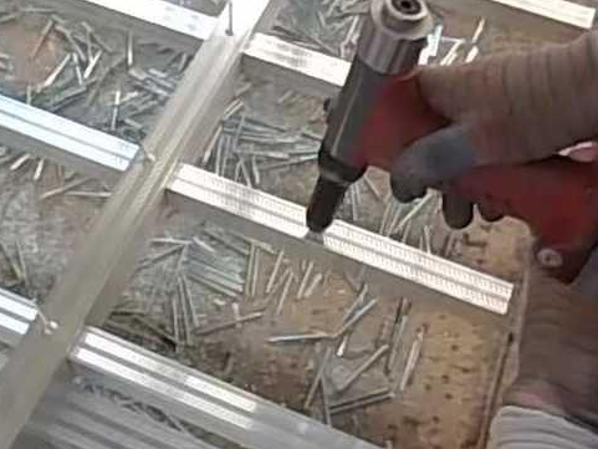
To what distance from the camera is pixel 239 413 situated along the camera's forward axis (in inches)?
20.46

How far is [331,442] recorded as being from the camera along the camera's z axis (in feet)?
1.68

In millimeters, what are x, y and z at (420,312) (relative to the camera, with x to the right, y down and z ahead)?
(89, 65, 640)

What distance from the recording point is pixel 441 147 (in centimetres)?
45.8

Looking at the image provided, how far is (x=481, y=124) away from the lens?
0.44 meters

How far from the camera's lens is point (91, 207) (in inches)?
26.62

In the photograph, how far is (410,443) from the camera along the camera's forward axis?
58.5cm

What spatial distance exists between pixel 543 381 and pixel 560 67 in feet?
0.51

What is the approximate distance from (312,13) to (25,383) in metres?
0.46

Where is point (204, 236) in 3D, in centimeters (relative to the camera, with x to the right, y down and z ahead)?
(-7.4, 1.0, 66.3)

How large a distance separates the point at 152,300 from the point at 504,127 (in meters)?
0.31

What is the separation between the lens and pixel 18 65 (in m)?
0.75

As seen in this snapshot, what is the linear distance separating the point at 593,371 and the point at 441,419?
195 millimetres

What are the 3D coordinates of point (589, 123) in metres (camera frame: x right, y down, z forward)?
(0.144, -0.050, 0.433)

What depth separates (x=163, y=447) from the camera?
1.743 feet

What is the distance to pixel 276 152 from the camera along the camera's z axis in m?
0.71

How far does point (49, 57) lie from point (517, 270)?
440mm
